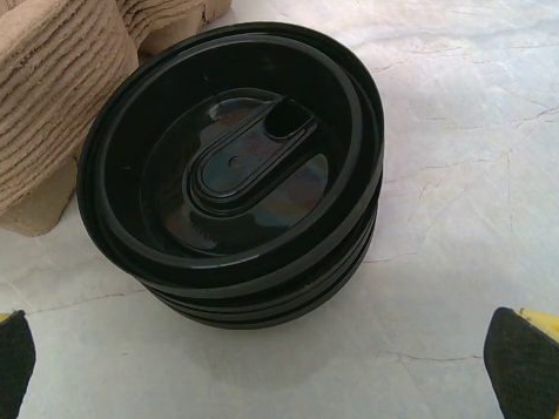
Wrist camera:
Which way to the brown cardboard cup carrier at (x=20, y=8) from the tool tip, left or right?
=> Left
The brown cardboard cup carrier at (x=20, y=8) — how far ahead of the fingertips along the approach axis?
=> 6.8 centimeters
